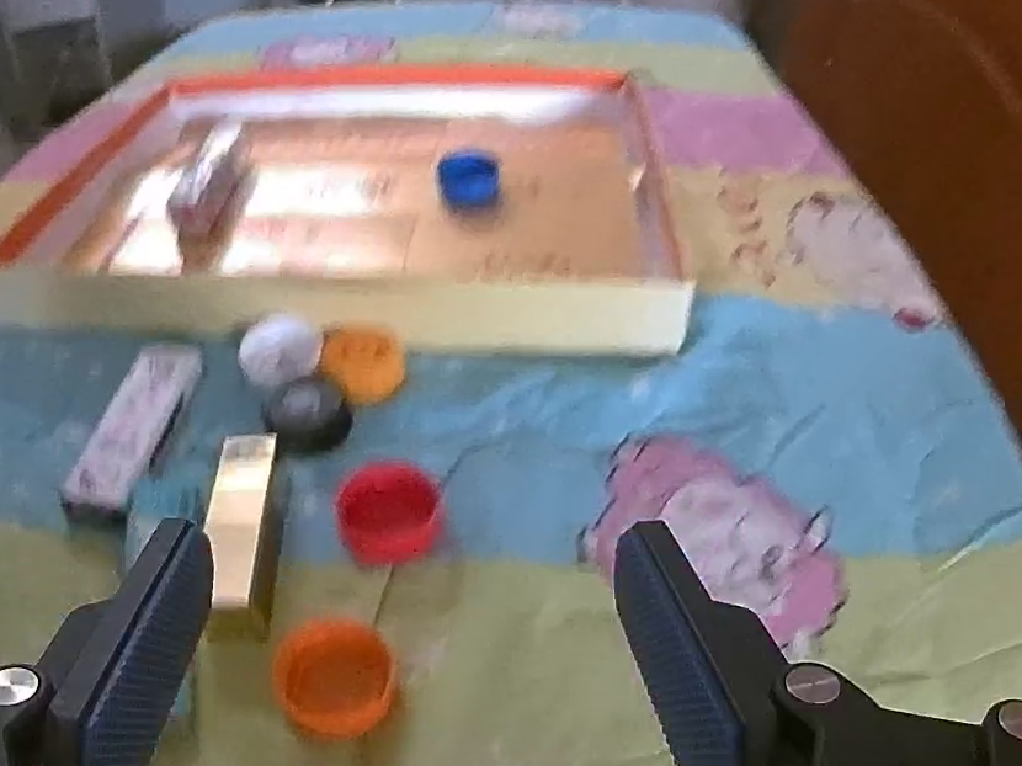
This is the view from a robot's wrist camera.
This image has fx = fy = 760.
Figure out whether the small box near column 213, row 181 or the shallow cardboard tray near column 334, row 307 is nearer the camera. Reply in plain English.
The shallow cardboard tray, it seems.
The red cap near column 388, row 510 — how wide is it in reality? Reply in plain English.
The red cap near column 388, row 510: about 1.2 inches.
What is the distance between the small box near column 213, row 181 and the gold box near column 244, row 532, measured point to point? Reply in plain English.
I get 8.4 inches.
How do the blue cap near column 472, row 177 and the slim white box near column 133, row 434 compare, which is closer to the camera? Reply in plain English.
The slim white box.
